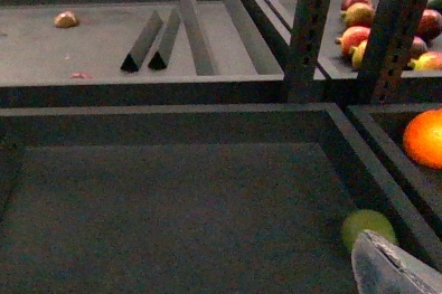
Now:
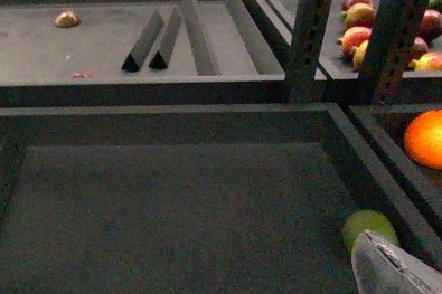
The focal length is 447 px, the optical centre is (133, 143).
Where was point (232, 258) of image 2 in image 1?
[231, 258]
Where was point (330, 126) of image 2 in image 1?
[329, 126]
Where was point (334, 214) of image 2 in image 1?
[333, 214]
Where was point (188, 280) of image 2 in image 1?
[187, 280]
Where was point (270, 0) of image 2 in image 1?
[269, 0]
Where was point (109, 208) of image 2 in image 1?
[108, 208]
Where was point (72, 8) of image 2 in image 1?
[71, 8]
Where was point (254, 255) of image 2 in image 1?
[253, 255]
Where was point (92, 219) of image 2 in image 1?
[91, 219]
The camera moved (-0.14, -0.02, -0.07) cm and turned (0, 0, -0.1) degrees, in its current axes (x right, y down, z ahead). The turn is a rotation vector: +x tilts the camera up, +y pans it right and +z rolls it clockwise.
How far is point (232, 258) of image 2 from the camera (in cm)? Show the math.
Match in image 1: (231, 258)
Lens distortion: small
Without the rotation = (231, 258) rotated by (0, 0, 0.1) degrees = (231, 258)
Shift in x = 231 − 232 = -1 px, too small to triangulate
Depth by eye ≈ 61.6 cm
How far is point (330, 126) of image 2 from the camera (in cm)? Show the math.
Match in image 1: (329, 126)
Lens distortion: small
Without the rotation = (329, 126) rotated by (0, 0, 0.1) degrees = (329, 126)
Shift in x = 329 − 330 = -1 px, too small to triangulate
Depth by eye ≈ 78.0 cm
